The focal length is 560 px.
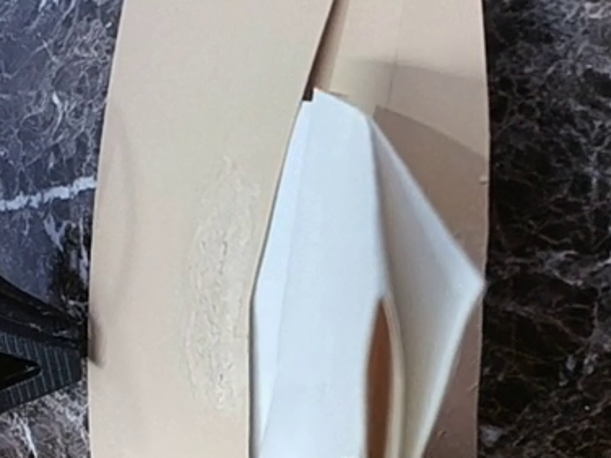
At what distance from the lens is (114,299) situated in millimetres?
192

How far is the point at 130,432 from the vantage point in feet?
0.638

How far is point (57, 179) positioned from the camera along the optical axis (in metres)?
0.218

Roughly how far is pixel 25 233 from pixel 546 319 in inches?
8.88

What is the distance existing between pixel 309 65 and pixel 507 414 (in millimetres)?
95

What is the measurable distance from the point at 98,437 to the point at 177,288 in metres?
0.093

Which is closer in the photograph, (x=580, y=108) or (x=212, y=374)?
(x=580, y=108)

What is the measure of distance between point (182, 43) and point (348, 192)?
8.4cm

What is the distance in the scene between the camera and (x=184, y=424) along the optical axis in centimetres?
17.3

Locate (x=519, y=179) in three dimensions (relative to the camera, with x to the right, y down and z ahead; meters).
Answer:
(0.045, -0.010, 0.110)

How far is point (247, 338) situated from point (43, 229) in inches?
5.14

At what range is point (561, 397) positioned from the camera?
0.350 ft

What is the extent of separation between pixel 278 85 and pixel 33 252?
15.9cm

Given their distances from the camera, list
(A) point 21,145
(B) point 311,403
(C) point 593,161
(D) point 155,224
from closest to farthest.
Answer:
(C) point 593,161 < (B) point 311,403 < (D) point 155,224 < (A) point 21,145

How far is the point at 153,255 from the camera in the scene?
0.177 metres

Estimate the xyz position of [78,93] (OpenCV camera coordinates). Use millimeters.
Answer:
(-92, -53, 207)

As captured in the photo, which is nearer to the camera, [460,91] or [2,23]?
[460,91]

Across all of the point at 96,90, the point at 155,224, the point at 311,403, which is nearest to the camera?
the point at 311,403

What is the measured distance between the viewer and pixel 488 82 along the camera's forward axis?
11.3 centimetres

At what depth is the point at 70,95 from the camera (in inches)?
8.29

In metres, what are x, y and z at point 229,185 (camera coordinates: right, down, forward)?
(-0.021, -0.012, 0.153)

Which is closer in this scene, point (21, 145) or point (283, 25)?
point (283, 25)

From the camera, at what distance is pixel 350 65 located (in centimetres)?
12.5
